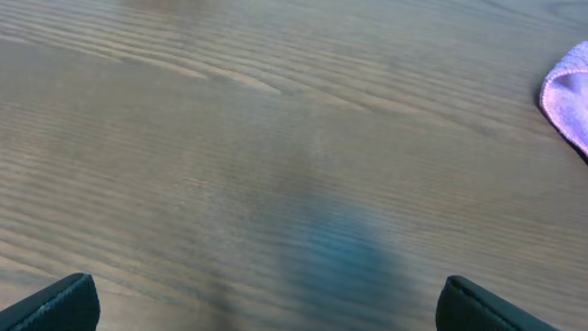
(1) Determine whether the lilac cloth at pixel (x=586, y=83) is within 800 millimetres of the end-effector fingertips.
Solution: Yes.
